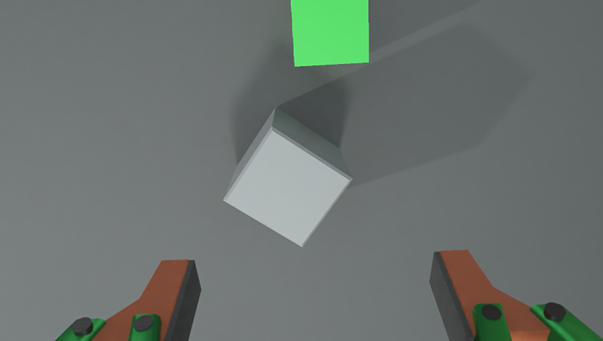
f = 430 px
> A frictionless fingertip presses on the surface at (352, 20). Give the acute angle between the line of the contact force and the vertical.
0 deg
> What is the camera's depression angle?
72 deg
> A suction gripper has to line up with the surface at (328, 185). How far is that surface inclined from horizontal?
0 deg
